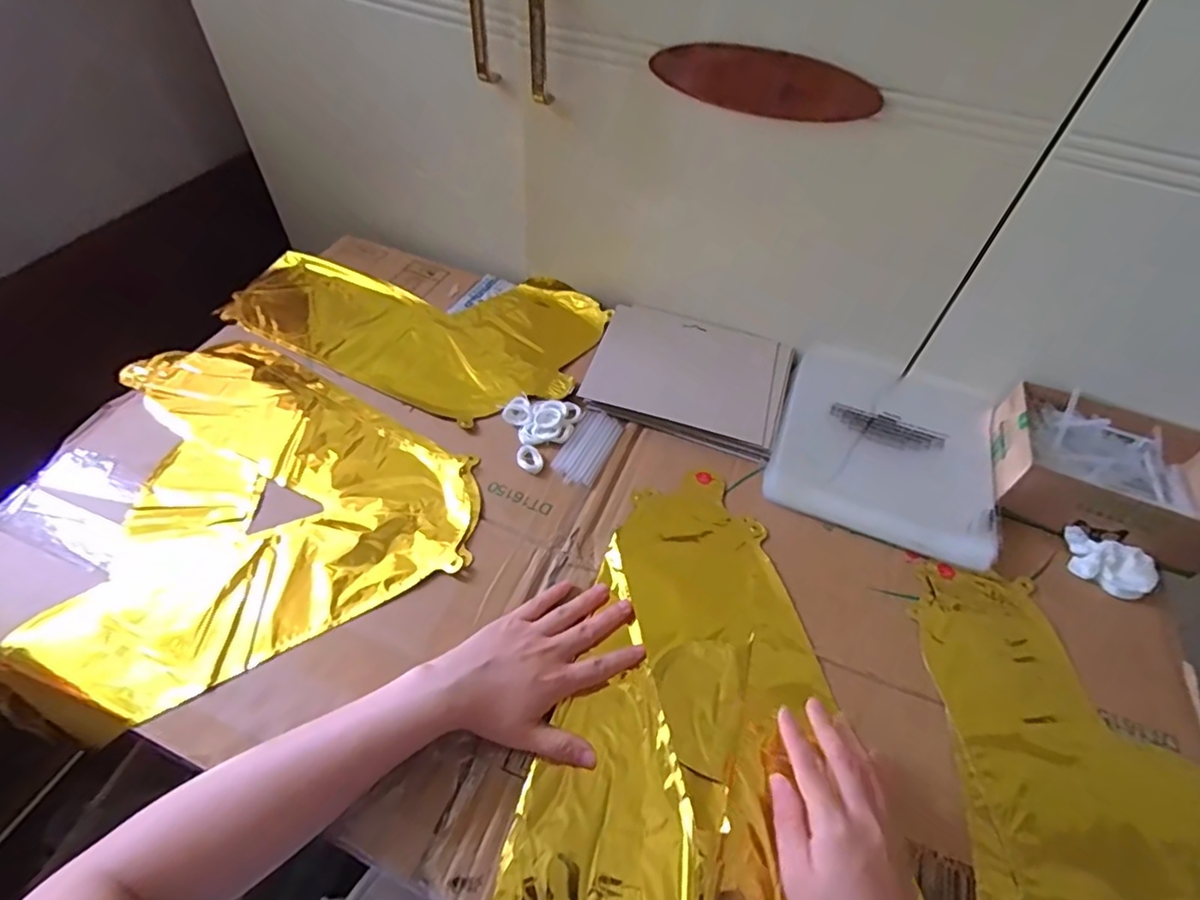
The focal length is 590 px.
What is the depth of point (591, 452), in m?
0.577
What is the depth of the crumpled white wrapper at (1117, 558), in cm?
52.5
